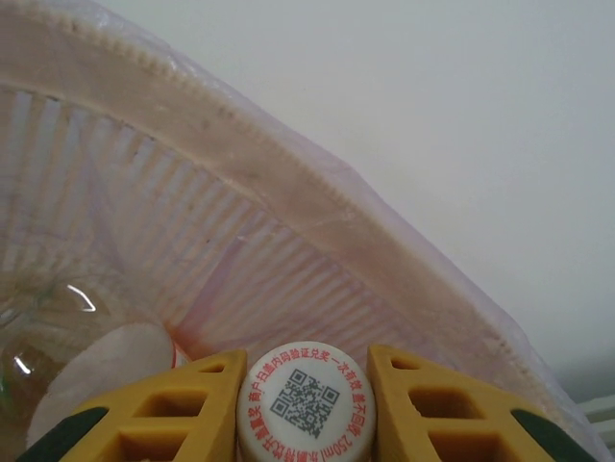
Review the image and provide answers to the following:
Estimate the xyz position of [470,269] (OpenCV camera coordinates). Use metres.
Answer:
(0.154, 0.038, 0.352)

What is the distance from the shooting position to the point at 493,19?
25.8cm

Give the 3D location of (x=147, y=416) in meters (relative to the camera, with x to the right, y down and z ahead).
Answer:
(-0.028, 0.033, 0.066)

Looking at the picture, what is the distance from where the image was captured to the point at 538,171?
0.298m

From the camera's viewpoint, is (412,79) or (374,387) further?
(412,79)

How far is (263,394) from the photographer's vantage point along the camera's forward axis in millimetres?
77

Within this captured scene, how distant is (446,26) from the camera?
0.256 metres

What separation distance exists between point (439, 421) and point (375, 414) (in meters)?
0.019

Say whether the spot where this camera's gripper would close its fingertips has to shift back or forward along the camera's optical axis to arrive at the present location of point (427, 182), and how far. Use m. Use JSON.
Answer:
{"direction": "forward", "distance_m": 0.215}

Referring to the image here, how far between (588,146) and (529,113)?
0.161 ft

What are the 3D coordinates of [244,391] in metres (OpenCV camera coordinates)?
(-0.012, 0.033, 0.077)

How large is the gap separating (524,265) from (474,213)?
0.226 feet

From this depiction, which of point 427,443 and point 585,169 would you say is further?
point 585,169

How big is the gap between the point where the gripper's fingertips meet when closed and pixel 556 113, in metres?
0.284

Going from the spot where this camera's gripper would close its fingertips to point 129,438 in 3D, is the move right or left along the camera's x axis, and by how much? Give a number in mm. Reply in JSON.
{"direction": "left", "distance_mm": 29}

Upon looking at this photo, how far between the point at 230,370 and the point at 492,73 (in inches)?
11.30

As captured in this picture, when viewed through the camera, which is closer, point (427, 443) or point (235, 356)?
point (427, 443)

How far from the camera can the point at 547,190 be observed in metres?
0.303

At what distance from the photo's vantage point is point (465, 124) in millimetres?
293

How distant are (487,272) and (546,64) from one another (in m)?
0.179

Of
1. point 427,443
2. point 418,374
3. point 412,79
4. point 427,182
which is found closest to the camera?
point 427,443

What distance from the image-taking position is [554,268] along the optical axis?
33.0 centimetres

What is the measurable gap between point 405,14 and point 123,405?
0.873 feet

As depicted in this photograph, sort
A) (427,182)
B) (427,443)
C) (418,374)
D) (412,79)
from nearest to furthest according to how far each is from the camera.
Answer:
(427,443) → (418,374) → (412,79) → (427,182)

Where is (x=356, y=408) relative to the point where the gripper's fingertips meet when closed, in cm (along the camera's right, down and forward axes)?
(1.0, 0.3, -1.7)

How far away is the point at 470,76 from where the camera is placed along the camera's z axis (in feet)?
0.905

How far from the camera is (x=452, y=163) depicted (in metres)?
0.307
